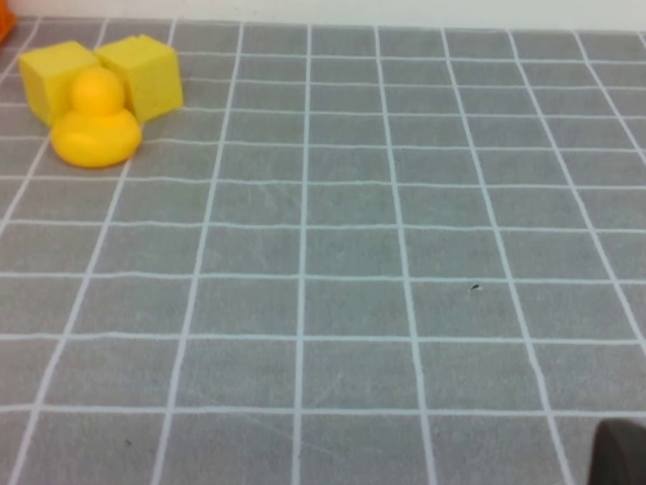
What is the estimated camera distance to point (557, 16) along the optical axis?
583mm

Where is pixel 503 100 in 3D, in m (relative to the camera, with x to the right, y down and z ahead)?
(0.116, -0.091, 0.504)

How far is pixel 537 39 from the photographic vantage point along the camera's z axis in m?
0.58

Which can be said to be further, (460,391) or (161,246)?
(161,246)

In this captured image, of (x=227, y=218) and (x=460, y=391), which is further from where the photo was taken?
(x=227, y=218)

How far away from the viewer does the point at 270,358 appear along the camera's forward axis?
0.33 m

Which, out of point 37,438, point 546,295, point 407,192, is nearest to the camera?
point 37,438

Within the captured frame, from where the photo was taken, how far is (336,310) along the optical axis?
349 millimetres

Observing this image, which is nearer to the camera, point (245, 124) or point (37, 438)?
point (37, 438)

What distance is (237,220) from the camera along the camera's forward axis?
397 millimetres

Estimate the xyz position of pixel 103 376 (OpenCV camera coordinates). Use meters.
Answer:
(-0.088, 0.054, 0.316)

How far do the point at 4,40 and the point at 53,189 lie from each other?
0.18 metres

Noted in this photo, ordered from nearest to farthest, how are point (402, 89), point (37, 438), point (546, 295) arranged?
point (37, 438) < point (546, 295) < point (402, 89)

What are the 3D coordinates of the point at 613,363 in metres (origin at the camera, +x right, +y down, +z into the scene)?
(0.124, 0.052, 0.330)

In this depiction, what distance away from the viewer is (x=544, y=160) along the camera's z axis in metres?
0.45

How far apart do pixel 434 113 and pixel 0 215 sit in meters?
0.26

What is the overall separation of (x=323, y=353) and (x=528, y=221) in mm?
144

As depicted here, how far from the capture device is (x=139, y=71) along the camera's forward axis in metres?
0.45

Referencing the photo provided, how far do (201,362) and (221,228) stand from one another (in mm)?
89

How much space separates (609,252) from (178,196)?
8.73 inches

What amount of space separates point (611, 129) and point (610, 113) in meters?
0.02

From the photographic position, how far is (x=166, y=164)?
43.2cm

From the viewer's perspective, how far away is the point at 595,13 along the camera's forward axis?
583 millimetres
